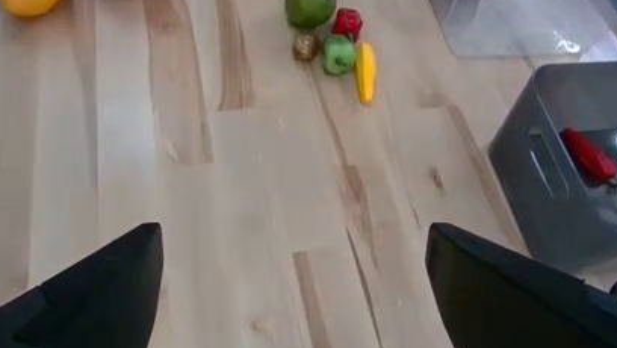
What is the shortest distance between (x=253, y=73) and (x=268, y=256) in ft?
0.550

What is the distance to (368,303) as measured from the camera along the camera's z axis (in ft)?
1.122

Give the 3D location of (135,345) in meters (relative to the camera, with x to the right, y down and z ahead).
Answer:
(-0.031, 0.030, 0.085)

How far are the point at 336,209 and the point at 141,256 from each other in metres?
0.293

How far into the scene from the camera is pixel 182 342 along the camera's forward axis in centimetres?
30.7

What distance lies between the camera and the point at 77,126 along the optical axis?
0.370m

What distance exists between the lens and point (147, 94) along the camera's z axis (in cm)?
39.7

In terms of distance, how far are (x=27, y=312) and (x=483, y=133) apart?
42.0cm

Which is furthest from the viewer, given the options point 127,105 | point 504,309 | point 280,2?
point 280,2

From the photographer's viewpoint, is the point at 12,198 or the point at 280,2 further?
the point at 280,2

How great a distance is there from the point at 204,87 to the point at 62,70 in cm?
12.0

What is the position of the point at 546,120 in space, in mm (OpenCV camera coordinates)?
(160, -36, 348)

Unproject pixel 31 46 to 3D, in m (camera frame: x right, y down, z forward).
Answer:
(-0.240, -0.110, 0.401)

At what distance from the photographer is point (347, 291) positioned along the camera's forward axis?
0.344 meters

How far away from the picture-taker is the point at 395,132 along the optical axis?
0.421 meters

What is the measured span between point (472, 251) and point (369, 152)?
31.4cm

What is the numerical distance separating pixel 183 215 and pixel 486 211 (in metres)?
0.232

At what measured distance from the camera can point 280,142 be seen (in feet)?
1.299

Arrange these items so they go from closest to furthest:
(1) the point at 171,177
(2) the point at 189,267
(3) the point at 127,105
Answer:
(2) the point at 189,267 → (1) the point at 171,177 → (3) the point at 127,105

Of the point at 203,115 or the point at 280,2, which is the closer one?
the point at 203,115

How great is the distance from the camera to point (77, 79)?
392mm

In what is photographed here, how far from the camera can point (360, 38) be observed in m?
0.470

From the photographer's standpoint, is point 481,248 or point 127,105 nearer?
point 481,248
